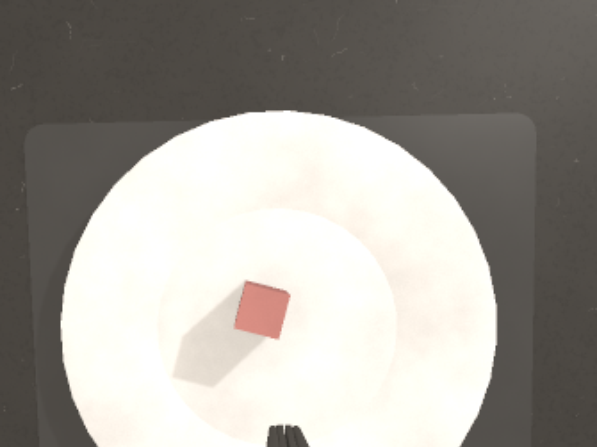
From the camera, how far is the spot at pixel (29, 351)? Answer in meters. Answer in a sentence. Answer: Relative to the camera, the spot at pixel (29, 351) sits at a depth of 0.191m.
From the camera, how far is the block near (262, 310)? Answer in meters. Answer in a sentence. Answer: Relative to the camera, the block near (262, 310) sits at a depth of 0.187m.
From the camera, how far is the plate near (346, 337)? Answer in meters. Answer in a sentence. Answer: Relative to the camera, the plate near (346, 337) sits at a depth of 0.219m.
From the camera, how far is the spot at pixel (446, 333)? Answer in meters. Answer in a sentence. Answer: Relative to the camera, the spot at pixel (446, 333) sits at a depth of 0.221m.
